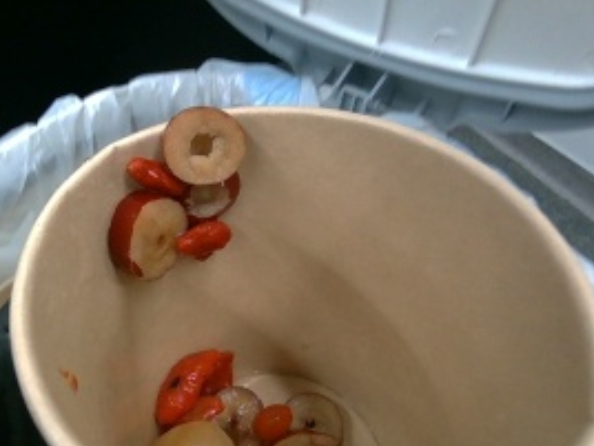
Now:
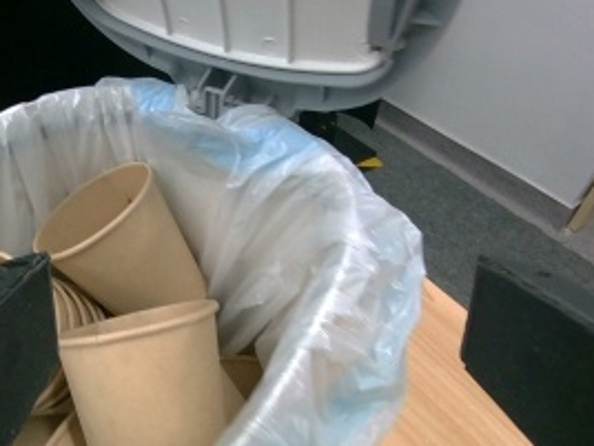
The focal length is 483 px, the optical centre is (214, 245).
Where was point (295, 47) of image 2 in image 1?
[484, 47]
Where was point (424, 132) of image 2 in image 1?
hidden
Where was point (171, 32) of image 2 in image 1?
[306, 11]
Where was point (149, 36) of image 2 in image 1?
[274, 13]
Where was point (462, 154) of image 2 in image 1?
[537, 148]
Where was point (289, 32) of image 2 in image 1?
[484, 27]
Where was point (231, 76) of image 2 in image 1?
[380, 75]
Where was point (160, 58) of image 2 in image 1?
[282, 42]
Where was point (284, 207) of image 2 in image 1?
hidden
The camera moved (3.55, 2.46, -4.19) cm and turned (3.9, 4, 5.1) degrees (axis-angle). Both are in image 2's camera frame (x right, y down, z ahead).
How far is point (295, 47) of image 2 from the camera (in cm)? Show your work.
Same point in image 1: (484, 47)
Lens distortion: small
Corrected for the turn = (484, 47) rotated by (-3.9, -4, -5.1) degrees = (419, 70)
Disparity in x = 419 - 295 = 124 px
Pixels from centre = 419 - 214 = 205 px
Depth = (focal length * move right - pixels from centre * move ahead) / disparity = (483 * 3.55 - 205 * (-4.19)) / 124 = (1714.65 - (-858.95)) / 124 = 2573.6 / 124 = 20.8 cm
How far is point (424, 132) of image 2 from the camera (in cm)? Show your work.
Same point in image 1: hidden, so can't triangulate
Depth ~ 164.6 cm
